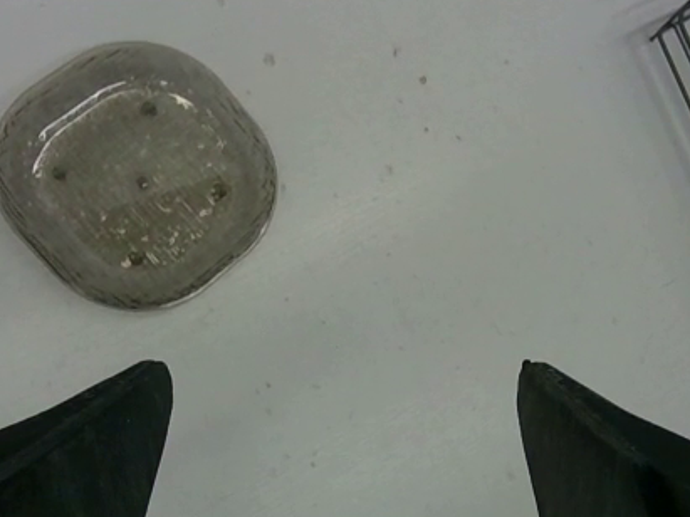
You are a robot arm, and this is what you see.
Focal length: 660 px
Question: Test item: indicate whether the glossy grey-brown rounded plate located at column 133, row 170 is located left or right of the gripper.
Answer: left

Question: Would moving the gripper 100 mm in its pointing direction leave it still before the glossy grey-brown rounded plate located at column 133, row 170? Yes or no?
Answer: yes

